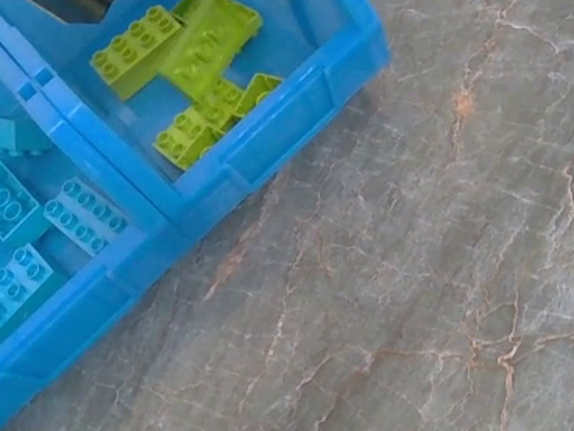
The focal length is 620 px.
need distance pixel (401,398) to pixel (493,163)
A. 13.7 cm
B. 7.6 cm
A. 13.7 cm
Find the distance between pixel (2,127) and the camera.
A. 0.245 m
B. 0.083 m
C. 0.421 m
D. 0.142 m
C. 0.421 m
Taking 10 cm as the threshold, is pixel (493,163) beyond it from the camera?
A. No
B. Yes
B. Yes
